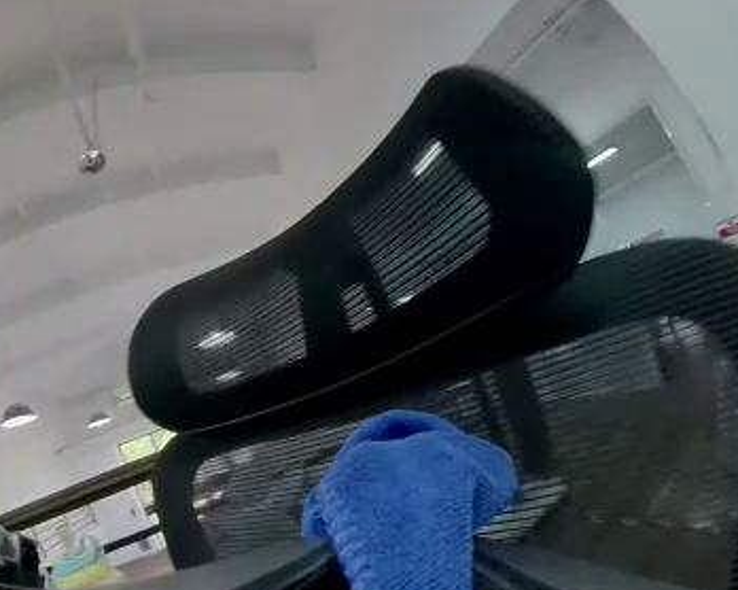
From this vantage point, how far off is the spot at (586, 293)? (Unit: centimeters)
About 14.3 cm
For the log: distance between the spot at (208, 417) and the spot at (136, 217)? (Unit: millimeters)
About 4150 mm
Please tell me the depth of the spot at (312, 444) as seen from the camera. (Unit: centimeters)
About 20.8 cm
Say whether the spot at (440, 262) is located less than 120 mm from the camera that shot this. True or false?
False
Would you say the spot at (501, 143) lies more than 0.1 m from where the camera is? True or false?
True
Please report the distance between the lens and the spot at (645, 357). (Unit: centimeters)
About 12.6 cm
